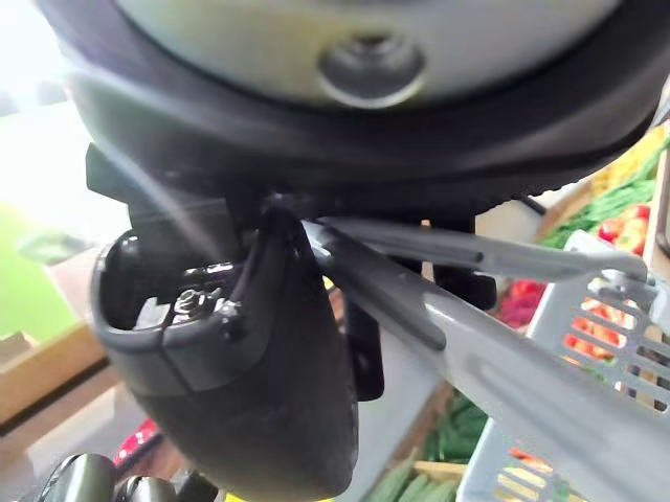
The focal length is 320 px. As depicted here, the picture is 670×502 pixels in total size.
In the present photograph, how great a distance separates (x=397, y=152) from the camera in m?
0.06

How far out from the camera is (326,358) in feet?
0.26

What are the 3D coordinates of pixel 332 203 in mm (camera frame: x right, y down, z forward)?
(-2, -12, 73)

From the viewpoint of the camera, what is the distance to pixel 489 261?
99 mm

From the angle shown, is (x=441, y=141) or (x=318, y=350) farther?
(x=318, y=350)

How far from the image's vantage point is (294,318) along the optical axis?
6.8 centimetres

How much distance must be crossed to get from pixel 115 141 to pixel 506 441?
0.30 meters

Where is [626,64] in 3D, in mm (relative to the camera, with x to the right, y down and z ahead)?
(45, -31, 49)

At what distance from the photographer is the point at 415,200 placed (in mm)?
68

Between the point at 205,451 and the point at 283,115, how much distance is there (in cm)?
6.8

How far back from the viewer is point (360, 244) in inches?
3.39

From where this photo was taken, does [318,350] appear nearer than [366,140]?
No

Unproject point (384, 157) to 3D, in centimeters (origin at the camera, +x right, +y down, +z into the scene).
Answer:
(0.8, -1.8, 5.6)

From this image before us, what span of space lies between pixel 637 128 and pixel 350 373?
0.09 m

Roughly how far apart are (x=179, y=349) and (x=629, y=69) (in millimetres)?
86

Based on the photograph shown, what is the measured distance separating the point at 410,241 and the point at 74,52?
7.8 centimetres

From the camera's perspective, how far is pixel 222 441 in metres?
0.06

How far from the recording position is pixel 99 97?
5.0cm

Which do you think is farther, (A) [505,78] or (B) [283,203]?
(B) [283,203]

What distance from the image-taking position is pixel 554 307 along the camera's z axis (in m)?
0.22
